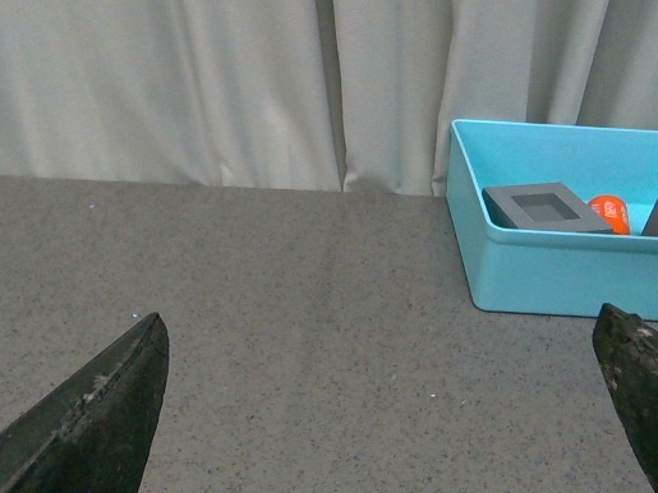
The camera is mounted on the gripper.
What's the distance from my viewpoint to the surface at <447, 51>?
581 mm.
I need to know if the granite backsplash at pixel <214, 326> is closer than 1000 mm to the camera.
I don't see any granite backsplash in this image.
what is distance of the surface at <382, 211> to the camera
651 mm.
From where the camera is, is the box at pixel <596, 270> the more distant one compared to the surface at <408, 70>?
No.
